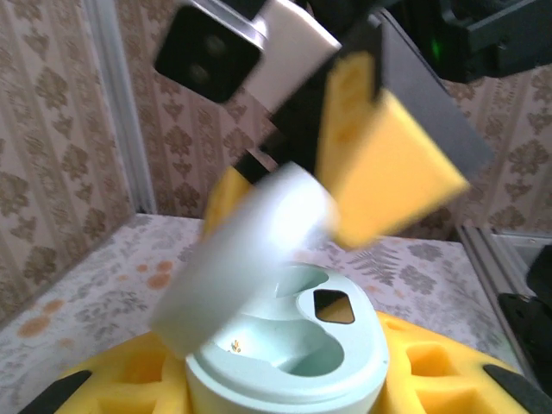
From where the picture was taken, the surface at column 531, row 286 is about sixteen inches away.
From where the picture was taken, the surface at column 444, row 173 is about three inches away.
From where the picture was taken, the surface at column 342, row 155 is about four inches away.
From where the picture was taken, the surface at column 514, row 77 is about twenty-two inches away.
From where the picture was taken, the surface at column 22, row 227 is about twenty-one inches away.
From where the picture was taken, the surface at column 40, row 246 is about twenty-three inches away.
Along the camera's viewing axis, the surface at column 426, row 33 is eight inches out.
